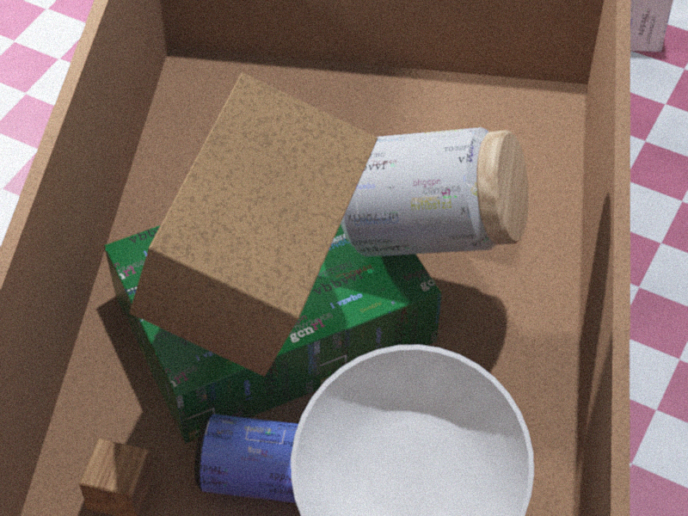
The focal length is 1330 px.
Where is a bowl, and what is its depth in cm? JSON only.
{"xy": [412, 440], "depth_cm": 88.2}
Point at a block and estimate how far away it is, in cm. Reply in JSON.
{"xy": [117, 478], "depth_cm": 89.6}
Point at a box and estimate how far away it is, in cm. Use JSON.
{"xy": [252, 224], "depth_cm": 79.4}
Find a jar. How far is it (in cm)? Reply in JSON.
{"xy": [439, 194], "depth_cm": 89.6}
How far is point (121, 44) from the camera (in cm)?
105.4
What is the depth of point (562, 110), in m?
1.163
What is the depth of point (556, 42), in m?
1.150
